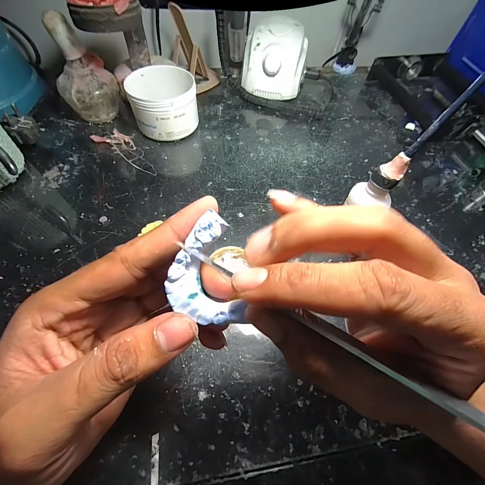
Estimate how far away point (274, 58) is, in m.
0.382
